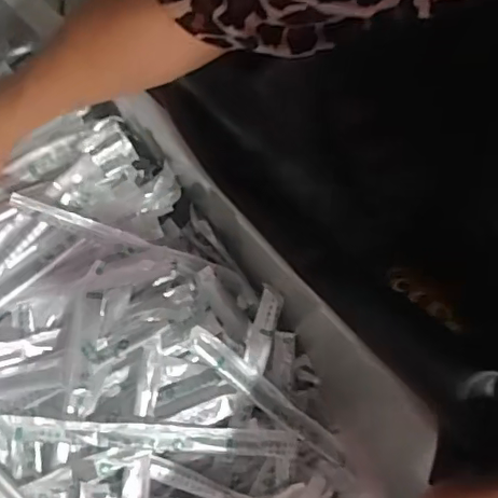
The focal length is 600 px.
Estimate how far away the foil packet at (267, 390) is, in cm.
61.6
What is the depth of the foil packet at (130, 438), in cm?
57.9
